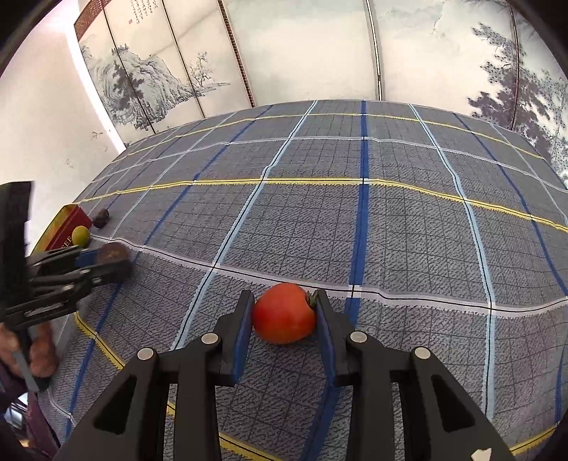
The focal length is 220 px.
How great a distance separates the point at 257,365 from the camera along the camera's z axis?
10.9 cm

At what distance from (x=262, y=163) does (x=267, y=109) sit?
0.868 ft

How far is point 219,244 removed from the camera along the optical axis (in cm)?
17.8

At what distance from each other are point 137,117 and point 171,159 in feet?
4.516

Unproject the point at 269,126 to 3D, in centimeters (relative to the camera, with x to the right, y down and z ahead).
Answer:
(-2.1, -20.1, 34.1)

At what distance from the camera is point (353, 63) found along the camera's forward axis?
1.685 ft

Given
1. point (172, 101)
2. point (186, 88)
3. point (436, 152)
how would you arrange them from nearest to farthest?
point (436, 152) < point (186, 88) < point (172, 101)

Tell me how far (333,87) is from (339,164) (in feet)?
2.021

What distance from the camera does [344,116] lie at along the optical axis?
1.030 feet

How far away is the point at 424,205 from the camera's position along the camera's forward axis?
0.512ft

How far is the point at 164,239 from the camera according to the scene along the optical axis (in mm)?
201

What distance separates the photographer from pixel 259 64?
0.605 meters

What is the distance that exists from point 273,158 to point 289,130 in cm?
9.3

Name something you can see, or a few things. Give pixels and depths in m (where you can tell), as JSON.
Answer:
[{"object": "screen", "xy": [301, 45]}, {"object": "tomato", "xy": [284, 313], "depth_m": 0.098}]

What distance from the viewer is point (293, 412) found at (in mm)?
87

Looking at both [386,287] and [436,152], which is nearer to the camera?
[386,287]

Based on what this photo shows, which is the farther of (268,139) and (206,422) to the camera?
(268,139)

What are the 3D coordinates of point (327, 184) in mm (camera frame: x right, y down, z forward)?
(43, -54, 199)
